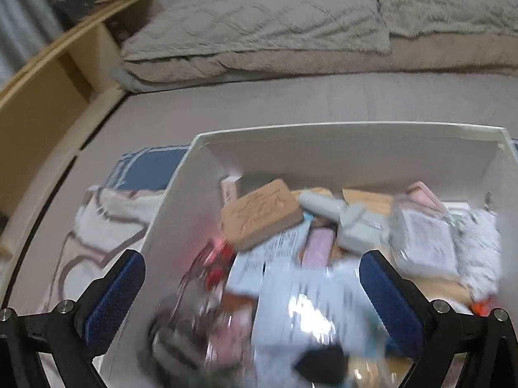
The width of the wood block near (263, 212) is 7.5 centimeters.
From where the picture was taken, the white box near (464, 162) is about 17.5 centimeters away.
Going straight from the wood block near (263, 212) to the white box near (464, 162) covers 20.2 centimeters.
